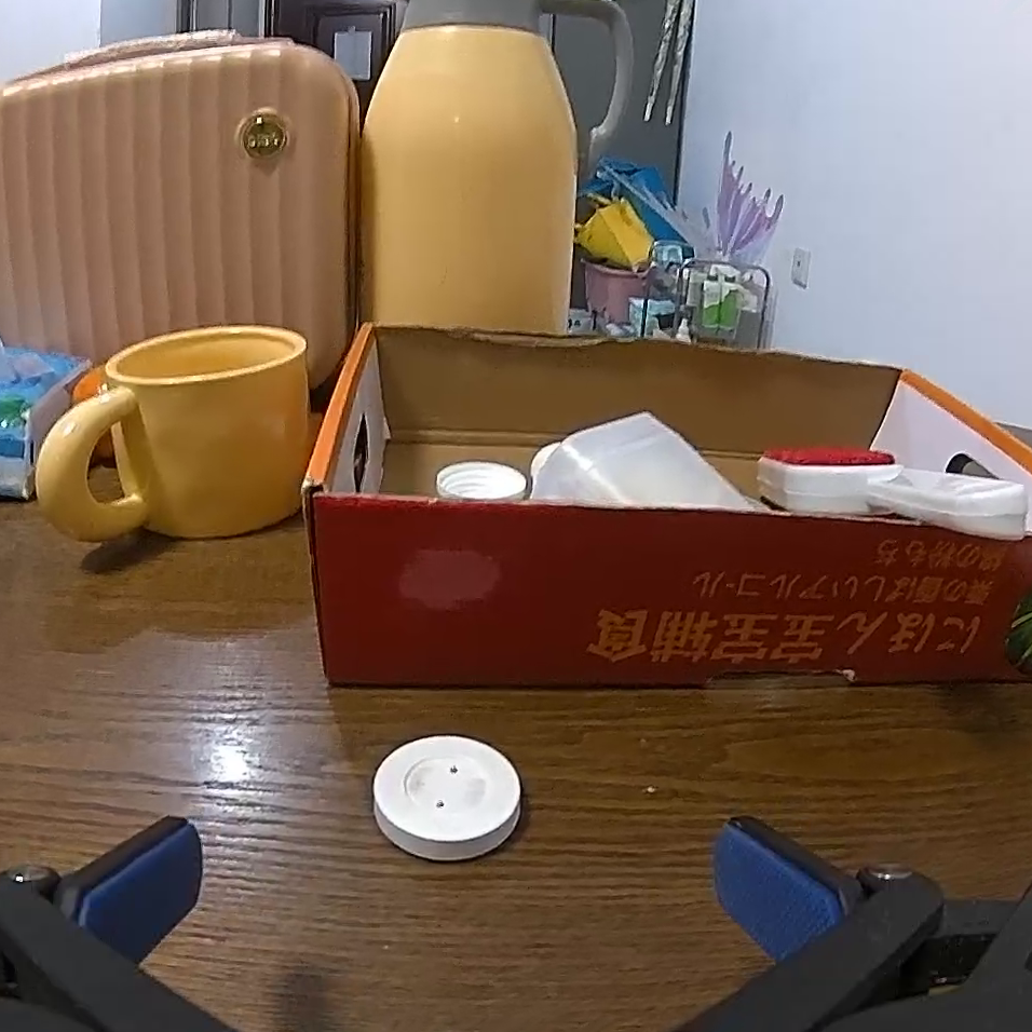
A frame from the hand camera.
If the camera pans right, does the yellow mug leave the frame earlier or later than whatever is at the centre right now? earlier
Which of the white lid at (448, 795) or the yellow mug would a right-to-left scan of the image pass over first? the white lid
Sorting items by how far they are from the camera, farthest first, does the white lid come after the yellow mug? yes
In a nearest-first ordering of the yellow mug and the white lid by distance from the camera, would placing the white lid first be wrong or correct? correct
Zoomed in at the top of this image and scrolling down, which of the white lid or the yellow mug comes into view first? the yellow mug
